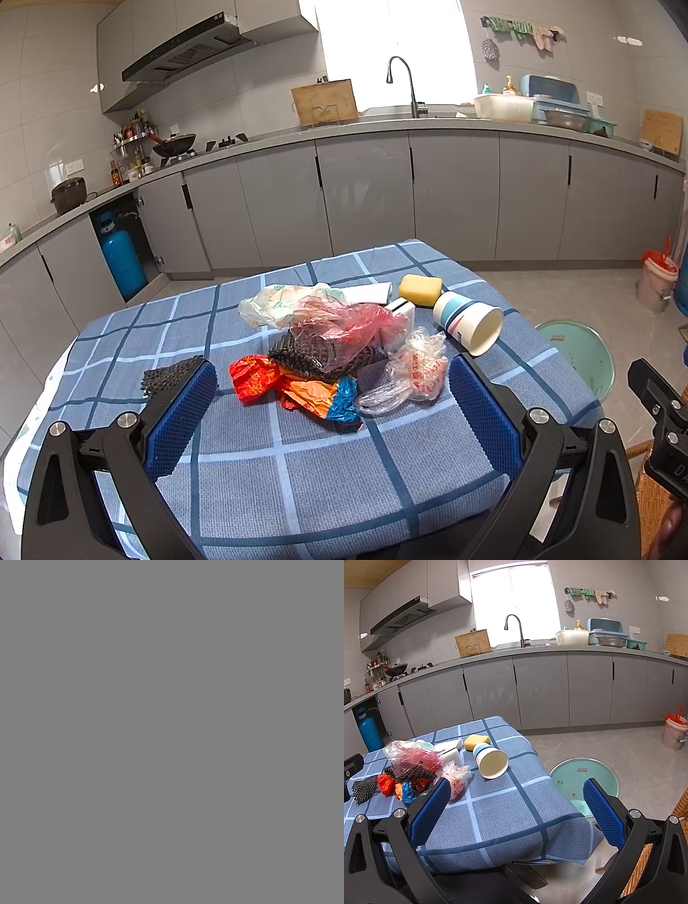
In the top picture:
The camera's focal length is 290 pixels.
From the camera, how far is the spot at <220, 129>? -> ~173.3 centimetres
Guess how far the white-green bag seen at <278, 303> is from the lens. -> ~35.0 centimetres
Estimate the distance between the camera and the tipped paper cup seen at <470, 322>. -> ~33.0 centimetres
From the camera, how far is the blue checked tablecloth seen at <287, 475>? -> ~23.5 centimetres
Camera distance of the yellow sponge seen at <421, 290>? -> ~44.7 centimetres
